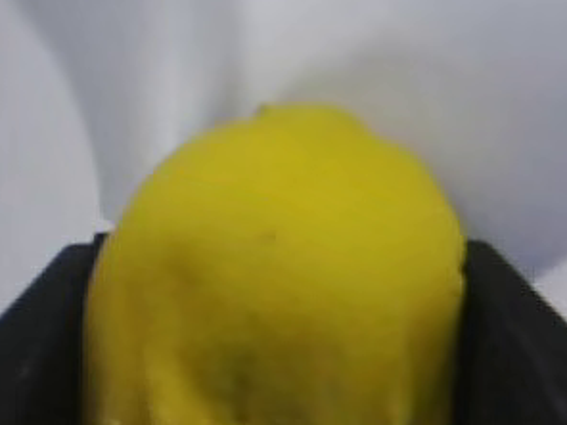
Q: Check whether the distance from the camera to pixel (x=177, y=18) is below 7 cm. Return a boolean.
A: false
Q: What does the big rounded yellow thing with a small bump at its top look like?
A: It looks like a lemon, though it is too blurred to be certain.
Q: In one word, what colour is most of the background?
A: White
Q: Pixel (x=169, y=180) — depth? Round it.
A: approximately 11 cm
Q: Work out whether pixel (x=443, y=330) or pixel (x=102, y=161) is the more distant one.
A: pixel (x=102, y=161)
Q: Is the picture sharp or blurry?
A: The picture is blurry.
Q: At what distance from the camera does pixel (x=458, y=267) appear? Round it.
A: approximately 11 cm
